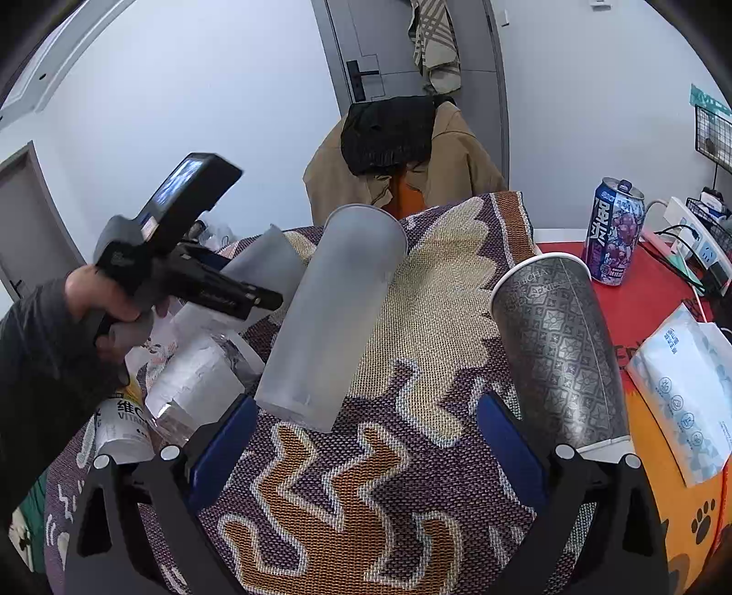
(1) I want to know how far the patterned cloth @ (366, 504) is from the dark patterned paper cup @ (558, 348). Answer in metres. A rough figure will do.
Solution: 0.15m
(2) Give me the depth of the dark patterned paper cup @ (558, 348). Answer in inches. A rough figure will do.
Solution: 5in
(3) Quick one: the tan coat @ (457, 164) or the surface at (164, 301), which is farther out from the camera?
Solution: The tan coat @ (457, 164)
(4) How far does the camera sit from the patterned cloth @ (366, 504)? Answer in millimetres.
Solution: 151mm
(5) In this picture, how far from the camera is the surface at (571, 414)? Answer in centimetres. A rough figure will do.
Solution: 11cm
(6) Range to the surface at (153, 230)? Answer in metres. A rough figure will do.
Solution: 0.14m
